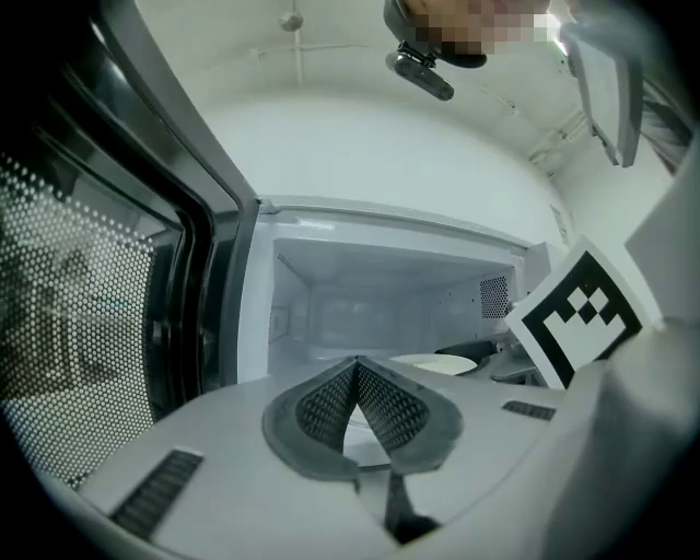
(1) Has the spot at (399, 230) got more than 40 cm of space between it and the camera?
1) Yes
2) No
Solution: 2
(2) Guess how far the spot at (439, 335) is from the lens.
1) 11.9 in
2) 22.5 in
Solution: 1
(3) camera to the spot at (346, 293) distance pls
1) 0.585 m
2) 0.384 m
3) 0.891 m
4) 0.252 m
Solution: 2
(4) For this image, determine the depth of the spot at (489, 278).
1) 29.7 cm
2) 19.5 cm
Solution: 2
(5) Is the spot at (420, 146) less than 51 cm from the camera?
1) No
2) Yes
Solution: 1
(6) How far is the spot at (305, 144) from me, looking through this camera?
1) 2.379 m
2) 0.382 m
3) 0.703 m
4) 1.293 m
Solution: 3
